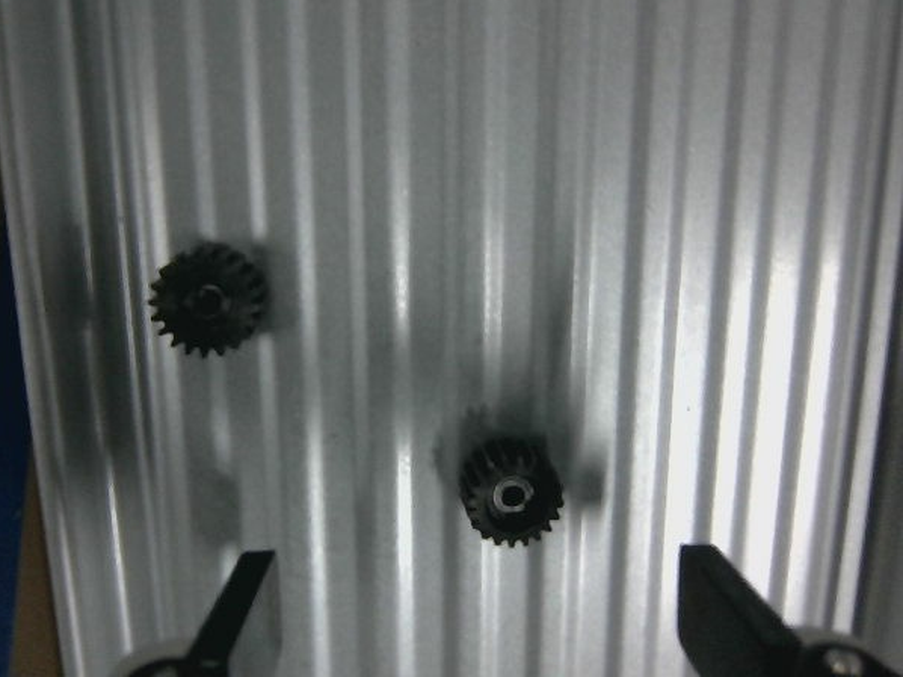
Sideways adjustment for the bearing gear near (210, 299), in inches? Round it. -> left 2 inches
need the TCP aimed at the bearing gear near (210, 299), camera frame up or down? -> up
